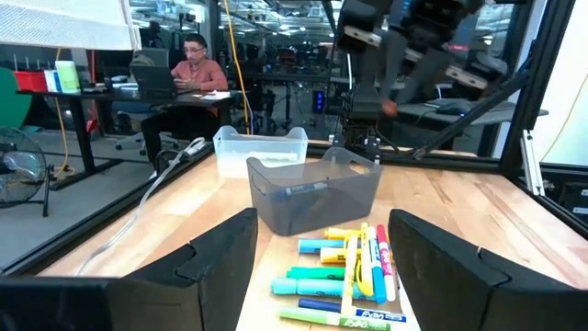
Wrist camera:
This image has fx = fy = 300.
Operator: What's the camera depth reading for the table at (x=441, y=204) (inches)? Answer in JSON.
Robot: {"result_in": 21.7}
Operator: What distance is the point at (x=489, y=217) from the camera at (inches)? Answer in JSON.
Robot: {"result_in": 20.1}
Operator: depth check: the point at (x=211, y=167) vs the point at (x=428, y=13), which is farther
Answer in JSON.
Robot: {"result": "point at (x=211, y=167)"}
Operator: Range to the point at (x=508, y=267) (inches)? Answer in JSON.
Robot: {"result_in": 2.5}
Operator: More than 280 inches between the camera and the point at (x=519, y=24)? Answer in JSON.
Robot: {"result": false}
